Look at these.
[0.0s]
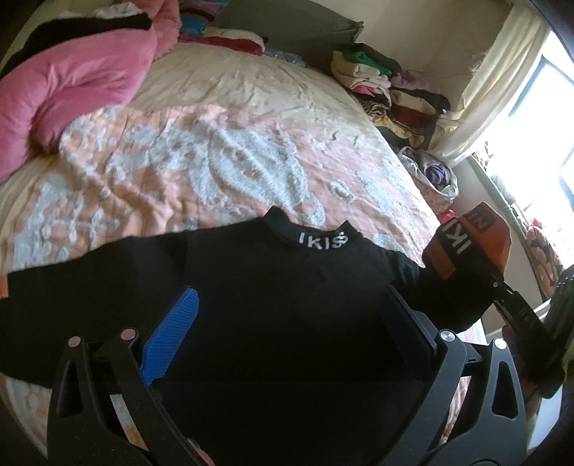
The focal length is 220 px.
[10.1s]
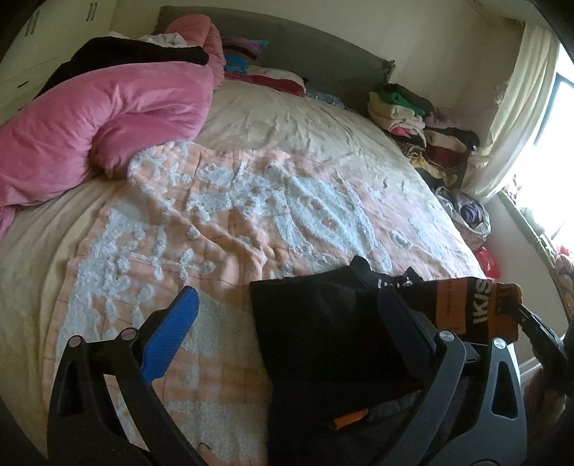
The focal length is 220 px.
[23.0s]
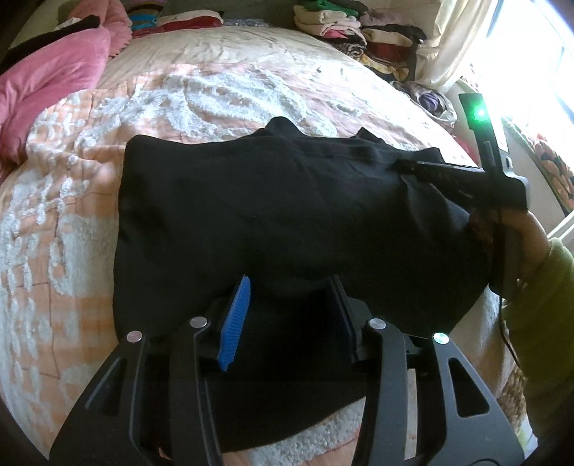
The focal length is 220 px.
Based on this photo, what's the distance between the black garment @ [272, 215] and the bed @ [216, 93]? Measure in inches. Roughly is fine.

10

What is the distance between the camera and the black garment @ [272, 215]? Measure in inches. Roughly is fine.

6

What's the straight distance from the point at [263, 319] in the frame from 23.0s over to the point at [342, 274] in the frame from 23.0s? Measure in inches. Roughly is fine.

2

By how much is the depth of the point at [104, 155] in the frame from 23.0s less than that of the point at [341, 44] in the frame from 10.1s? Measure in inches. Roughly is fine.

47

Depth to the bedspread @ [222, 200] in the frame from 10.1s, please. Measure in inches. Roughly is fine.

14

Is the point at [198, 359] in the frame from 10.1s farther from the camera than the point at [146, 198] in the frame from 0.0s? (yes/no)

No.

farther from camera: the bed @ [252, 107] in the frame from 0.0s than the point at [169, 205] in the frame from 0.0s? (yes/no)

Yes.

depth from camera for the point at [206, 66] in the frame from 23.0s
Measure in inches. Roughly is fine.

15

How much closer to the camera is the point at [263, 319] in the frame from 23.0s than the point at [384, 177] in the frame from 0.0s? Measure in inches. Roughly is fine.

19

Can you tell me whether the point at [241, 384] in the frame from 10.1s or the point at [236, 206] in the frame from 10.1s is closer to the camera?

point at [241, 384] in the frame from 10.1s

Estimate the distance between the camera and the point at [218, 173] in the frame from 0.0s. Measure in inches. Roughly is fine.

13

